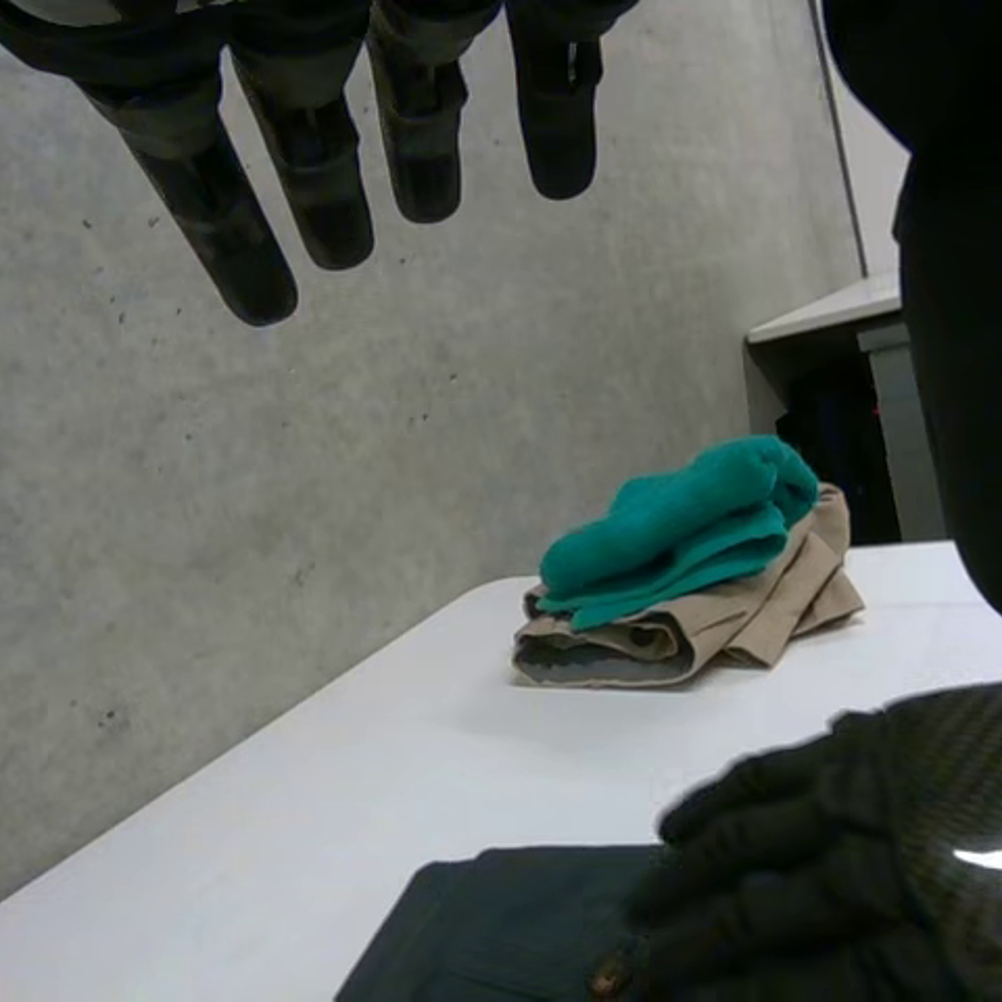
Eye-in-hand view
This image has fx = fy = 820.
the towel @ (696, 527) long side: 225 millimeters
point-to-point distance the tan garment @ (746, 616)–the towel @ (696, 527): 72 millimeters
